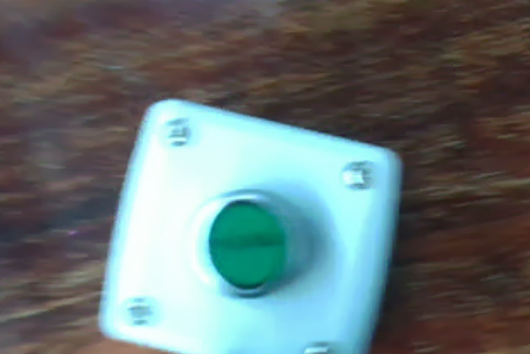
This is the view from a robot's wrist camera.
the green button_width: 2.0 centimetres
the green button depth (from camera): 20.5 centimetres
